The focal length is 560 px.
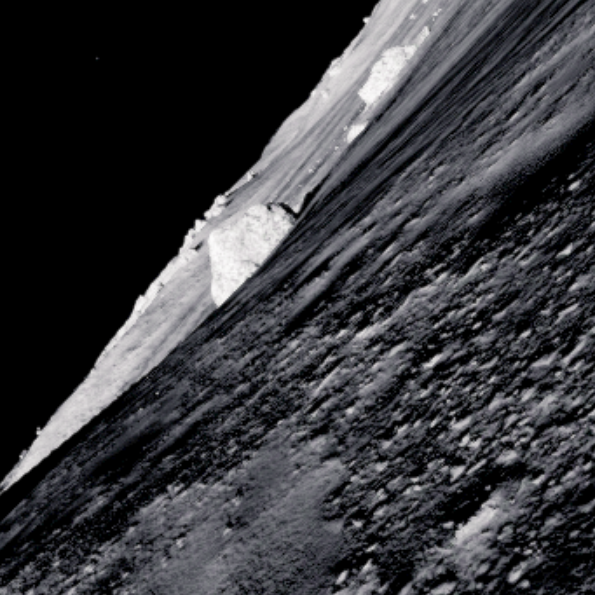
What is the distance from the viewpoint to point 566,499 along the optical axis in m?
1.25

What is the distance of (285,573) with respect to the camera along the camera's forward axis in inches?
75.0

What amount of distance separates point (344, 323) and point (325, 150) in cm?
6078

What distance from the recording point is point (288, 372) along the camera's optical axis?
364cm

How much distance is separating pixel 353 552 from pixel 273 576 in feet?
1.20

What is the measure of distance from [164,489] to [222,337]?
3.57m

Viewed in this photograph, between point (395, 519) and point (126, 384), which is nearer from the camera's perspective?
point (395, 519)

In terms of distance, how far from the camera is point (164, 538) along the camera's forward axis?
113 inches

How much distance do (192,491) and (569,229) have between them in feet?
7.41

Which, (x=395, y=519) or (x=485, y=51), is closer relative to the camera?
(x=395, y=519)

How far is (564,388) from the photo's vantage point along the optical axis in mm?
1491

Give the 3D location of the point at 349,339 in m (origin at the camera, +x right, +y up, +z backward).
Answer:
(0.28, -0.20, -3.18)

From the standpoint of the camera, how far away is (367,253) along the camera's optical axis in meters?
4.34

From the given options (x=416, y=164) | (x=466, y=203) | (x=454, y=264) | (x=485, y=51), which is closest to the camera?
(x=454, y=264)

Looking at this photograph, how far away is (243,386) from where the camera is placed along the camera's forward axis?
4.31 m

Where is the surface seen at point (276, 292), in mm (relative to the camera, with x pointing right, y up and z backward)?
(-246, 110, -6399)

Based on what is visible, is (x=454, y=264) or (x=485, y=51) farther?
(x=485, y=51)

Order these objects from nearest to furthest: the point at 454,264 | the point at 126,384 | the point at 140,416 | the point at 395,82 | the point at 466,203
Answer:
the point at 454,264 → the point at 466,203 → the point at 140,416 → the point at 395,82 → the point at 126,384

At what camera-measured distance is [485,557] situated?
1305 millimetres

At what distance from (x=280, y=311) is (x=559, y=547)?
4.27m

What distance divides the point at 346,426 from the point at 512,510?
110 cm

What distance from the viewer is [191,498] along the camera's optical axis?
3.07 m

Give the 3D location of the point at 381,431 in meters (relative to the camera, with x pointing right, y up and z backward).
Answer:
(0.30, -0.46, -2.15)
